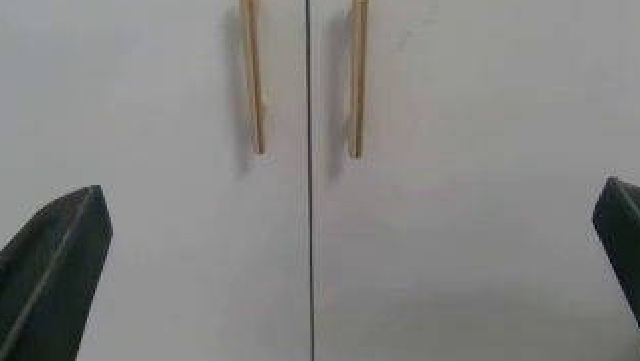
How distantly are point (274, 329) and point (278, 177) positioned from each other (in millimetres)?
222

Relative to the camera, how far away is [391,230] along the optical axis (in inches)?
24.97

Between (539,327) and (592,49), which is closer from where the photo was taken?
(592,49)

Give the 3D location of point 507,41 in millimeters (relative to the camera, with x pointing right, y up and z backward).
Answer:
(138, 102, -506)

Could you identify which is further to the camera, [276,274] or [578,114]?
[276,274]

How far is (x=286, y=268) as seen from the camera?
0.67 m

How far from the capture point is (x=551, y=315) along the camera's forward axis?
70.1 centimetres

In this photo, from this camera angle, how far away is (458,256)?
2.140ft

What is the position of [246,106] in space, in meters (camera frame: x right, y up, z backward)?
(-0.063, 0.060, -0.552)

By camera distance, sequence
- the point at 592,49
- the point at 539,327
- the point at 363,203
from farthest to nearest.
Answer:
the point at 539,327 > the point at 363,203 > the point at 592,49

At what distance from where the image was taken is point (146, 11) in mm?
502

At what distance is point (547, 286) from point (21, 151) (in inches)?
20.69

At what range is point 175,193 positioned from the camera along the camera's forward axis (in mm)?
616

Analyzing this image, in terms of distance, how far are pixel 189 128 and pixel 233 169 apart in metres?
0.06

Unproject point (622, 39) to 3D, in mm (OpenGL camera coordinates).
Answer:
(222, 103, -501)

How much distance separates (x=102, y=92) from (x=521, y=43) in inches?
13.16

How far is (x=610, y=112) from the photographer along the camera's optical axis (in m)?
0.54

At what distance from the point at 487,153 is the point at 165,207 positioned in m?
0.30

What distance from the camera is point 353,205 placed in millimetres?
616

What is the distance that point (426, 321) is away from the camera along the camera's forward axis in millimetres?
719

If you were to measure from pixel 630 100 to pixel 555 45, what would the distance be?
0.273 feet

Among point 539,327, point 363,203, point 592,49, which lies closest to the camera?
point 592,49
